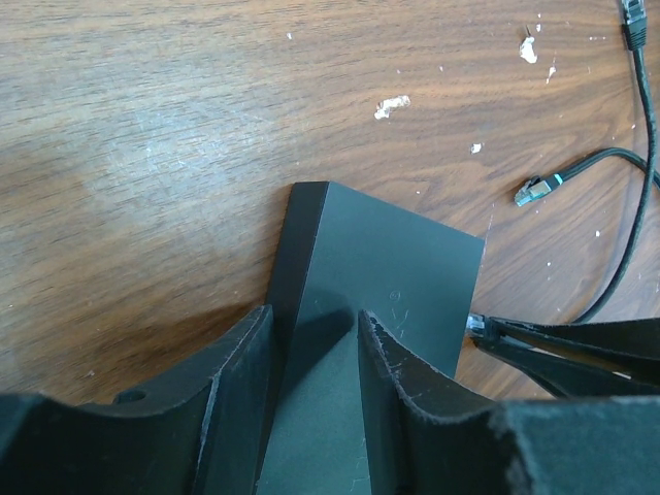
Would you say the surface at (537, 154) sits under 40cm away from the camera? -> yes
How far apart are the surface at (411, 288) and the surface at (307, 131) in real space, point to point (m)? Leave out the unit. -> 0.078
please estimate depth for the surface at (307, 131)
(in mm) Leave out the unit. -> 163
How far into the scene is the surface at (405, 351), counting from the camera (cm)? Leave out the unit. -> 10.1
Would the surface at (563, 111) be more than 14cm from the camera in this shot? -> yes
